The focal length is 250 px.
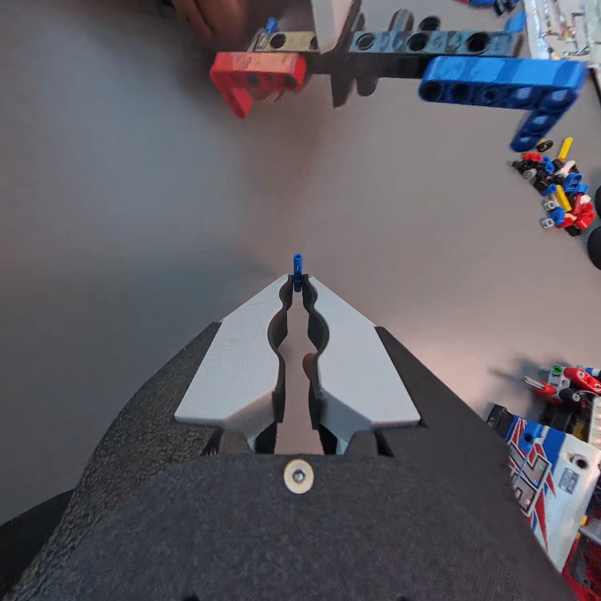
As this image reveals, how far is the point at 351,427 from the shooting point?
68 mm

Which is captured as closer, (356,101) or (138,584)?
(138,584)

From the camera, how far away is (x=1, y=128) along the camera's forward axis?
0.492 feet

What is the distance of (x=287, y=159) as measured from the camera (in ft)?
0.591

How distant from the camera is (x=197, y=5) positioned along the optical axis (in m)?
0.134

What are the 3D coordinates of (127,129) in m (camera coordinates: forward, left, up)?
(0.163, 0.112, 0.111)

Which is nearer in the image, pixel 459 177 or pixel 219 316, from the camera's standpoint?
pixel 219 316

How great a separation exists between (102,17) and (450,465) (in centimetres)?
29.9

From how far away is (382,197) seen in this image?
0.190m

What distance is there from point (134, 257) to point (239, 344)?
11.5cm

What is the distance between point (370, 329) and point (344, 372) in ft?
0.078

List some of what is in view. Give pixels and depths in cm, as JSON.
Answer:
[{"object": "small blue pin", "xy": [297, 268], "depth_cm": 13.9}]

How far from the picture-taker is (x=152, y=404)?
0.220ft

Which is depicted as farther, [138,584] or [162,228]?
[162,228]

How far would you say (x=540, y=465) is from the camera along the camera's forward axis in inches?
6.11

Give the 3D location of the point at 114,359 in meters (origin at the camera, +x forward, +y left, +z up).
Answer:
(0.149, 0.110, -0.035)

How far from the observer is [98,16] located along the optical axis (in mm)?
166

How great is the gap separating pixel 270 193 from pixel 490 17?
268 millimetres
